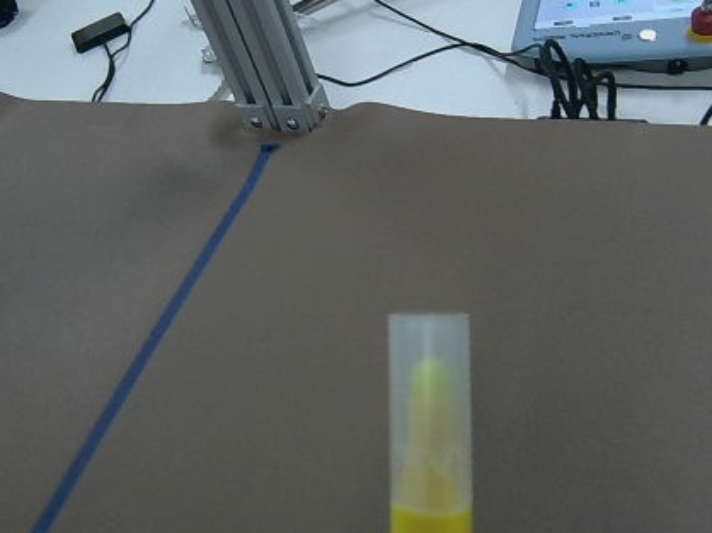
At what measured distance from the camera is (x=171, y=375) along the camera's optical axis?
1.616 feet

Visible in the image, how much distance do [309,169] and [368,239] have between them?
101 millimetres

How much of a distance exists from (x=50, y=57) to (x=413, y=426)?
111.2cm

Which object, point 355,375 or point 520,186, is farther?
point 520,186

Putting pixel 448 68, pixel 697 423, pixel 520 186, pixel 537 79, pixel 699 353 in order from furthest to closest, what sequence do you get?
pixel 448 68 → pixel 537 79 → pixel 520 186 → pixel 699 353 → pixel 697 423

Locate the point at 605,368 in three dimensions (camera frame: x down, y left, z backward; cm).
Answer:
(5.4, -13.2, -41.8)

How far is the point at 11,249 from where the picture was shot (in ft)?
2.075

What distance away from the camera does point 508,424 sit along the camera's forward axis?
40.9 centimetres

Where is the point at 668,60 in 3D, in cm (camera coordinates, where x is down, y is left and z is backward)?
(-19.0, -28.9, -71.2)

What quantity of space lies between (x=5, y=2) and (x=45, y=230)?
0.742 metres

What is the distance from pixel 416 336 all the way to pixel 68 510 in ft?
1.138

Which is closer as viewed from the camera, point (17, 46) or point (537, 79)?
point (537, 79)

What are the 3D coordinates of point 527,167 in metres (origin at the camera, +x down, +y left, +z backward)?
(-0.069, -0.119, -0.543)

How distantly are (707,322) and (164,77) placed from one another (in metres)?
0.771

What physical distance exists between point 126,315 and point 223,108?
23.7 cm

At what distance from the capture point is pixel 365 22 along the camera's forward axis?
37.29 inches

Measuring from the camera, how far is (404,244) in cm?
52.2

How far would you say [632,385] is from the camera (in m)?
0.406

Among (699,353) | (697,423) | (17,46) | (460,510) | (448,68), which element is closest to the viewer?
(460,510)

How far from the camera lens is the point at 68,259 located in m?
0.604

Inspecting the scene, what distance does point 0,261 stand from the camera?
2.049 ft

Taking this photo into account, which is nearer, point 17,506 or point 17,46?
point 17,506

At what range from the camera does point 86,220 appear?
0.634 metres
